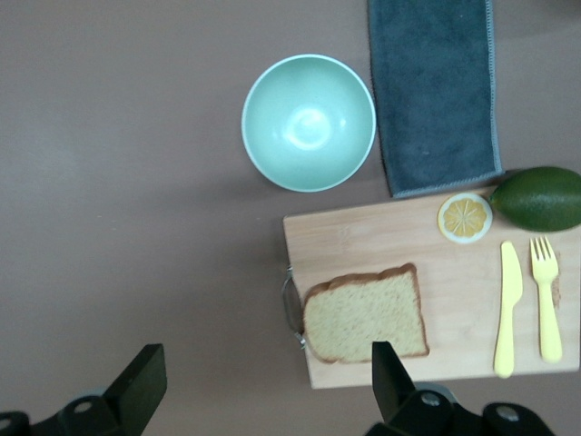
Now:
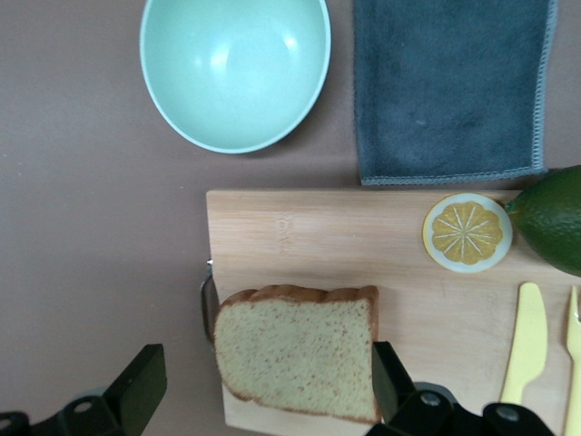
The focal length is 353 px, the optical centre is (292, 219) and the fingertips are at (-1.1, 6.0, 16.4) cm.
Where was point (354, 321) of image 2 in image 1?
[403, 288]
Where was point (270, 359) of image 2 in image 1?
[348, 327]
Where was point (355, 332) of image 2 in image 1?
[405, 296]
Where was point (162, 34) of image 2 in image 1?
[255, 121]
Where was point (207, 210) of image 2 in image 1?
[285, 232]
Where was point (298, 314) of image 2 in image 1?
[365, 291]
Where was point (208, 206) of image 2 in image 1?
[285, 229]
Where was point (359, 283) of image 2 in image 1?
[399, 263]
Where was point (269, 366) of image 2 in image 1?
[347, 333]
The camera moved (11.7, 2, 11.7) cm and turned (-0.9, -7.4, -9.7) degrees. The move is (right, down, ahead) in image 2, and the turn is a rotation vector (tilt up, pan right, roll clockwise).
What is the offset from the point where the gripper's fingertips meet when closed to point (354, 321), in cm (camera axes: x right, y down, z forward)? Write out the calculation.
Same point in image 1: (403, 288)
Lens distortion: small
With the camera's turn undone = (403, 288) rotated by (0.9, 7.4, 9.7) degrees = (441, 308)
Parallax in x = 441 - 354 = 87 px
Pixels from centre = 441 - 292 = 149 px
Depth = (focal length * move right - pixels from centre * move ahead) / parallax = (353 * 11.7 - 149 * 11.7) / 87 = (4130.1 - 1743.3) / 87 = 2386.8 / 87 = 27.4 cm
Right of the camera = (x - centre x) * depth / focal length = (354 - 292) * 27.4 / 353 = 4.8 cm
Down from the camera = (y - centre y) * depth / focal length = (321 - 219) * 27.4 / 353 = 7.9 cm
From the fingertips = (right, down, depth) - fingertips = (4.8, 7.9, 27.4) - (-1.1, 6.0, 16.4) = (5.9, 1.9, 11.0) cm
Is that point where the fingertips would close? no
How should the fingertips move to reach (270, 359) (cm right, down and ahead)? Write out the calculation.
Same point in image 1: (348, 327)
Lens distortion: small
With the camera's turn undone = (348, 327) rotated by (0.9, 7.4, 9.7) degrees = (376, 336)
Parallax in x = 376 - 270 = 106 px
Pixels from centre = 376 - 292 = 84 px
Depth = (focal length * move right - pixels from centre * move ahead) / parallax = (353 * 11.7 - 84 * 11.7) / 106 = (4130.1 - 982.8) / 106 = 3147.3 / 106 = 29.7 cm
Right of the camera = (x - centre x) * depth / focal length = (270 - 292) * 29.7 / 353 = -1.9 cm
Down from the camera = (y - centre y) * depth / focal length = (359 - 219) * 29.7 / 353 = 11.8 cm
From the fingertips = (right, down, depth) - fingertips = (-1.9, 11.8, 29.7) - (-1.1, 6.0, 16.4) = (-0.8, 5.8, 13.3) cm
Is that point where the fingertips would close? no
